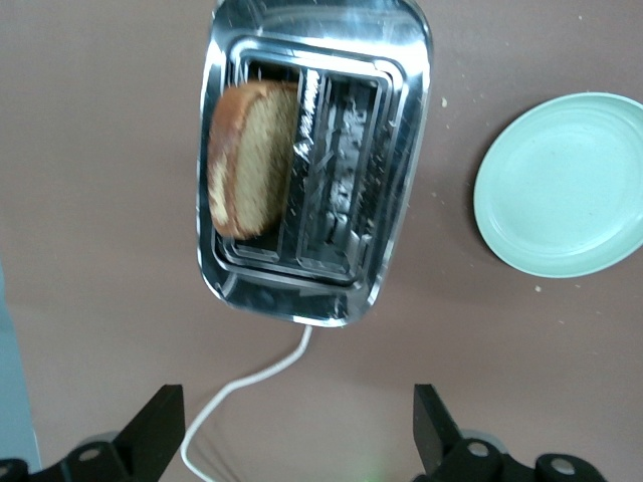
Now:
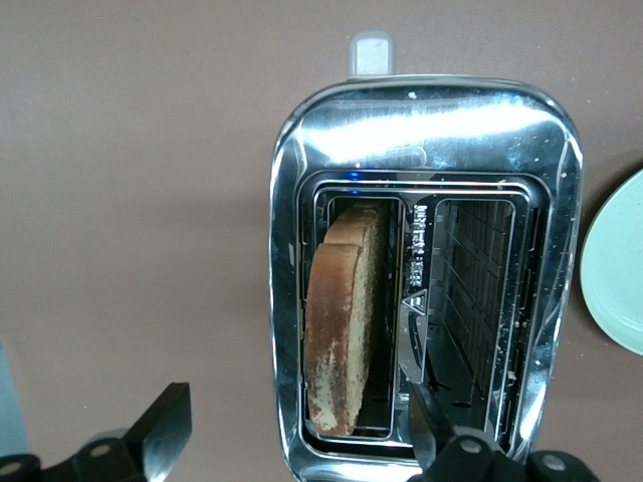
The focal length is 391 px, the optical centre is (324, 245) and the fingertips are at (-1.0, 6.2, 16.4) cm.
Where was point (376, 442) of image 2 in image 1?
[269, 264]
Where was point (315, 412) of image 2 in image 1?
[213, 205]
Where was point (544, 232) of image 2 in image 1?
[398, 107]
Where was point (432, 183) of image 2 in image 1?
[323, 56]
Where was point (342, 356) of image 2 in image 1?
[232, 160]
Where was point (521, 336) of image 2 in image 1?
[378, 190]
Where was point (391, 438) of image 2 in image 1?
[281, 262]
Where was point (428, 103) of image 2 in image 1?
out of view
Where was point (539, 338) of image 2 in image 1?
[390, 192]
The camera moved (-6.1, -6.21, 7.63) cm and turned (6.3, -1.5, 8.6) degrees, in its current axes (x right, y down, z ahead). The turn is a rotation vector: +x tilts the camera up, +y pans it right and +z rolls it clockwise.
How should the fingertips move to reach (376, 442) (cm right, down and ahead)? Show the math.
Same point in image 1: (269, 264)
Lens distortion: small
Without the rotation = (269, 264) rotated by (-6.3, 1.5, -8.6) degrees = (285, 315)
Shift in y = 315 − 442 = -127 px
Pixels from centre = 315 − 245 = 70 px
Depth = (focal length × move down − pixels from centre × move ahead) / shift = (391 × (-6.21) − 70 × 7.63) / (-127) = (-2428.11 − 534.1) / (-127) = -2962.21 / (-127) = 23.3 cm
Right of the camera ≈ 3.1 cm
Down from the camera ≈ 11.9 cm
From the fingertips = (right, down, depth) − fingertips = (3.1, 11.9, 23.3) − (-1.0, 6.2, 16.4) = (4.1, 5.7, 6.9) cm
Between the fingers? no
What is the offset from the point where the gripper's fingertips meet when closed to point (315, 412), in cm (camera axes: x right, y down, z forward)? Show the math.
Same point in image 1: (213, 205)
Lens distortion: small
Without the rotation = (213, 205) rotated by (-6.3, 1.5, -8.6) degrees = (223, 264)
Shift in y = 264 − 412 = -148 px
Pixels from centre = 264 − 245 = 19 px
Depth = (focal length × move down − pixels from centre × move ahead) / shift = (391 × (-6.21) − 19 × 7.63) / (-148) = (-2428.11 − 144.97) / (-148) = -2573.08 / (-148) = 17.4 cm
Right of the camera = (x − centre x) × depth / focal length = (315 − 324) × 17.4 / 391 = -0.4 cm
Down from the camera = (y − centre y) × depth / focal length = (412 − 245) × 17.4 / 391 = 7.4 cm
From the fingertips = (right, down, depth) − fingertips = (-0.4, 7.4, 17.4) − (-1.0, 6.2, 16.4) = (0.6, 1.2, 1.0) cm
Between the fingers? maybe
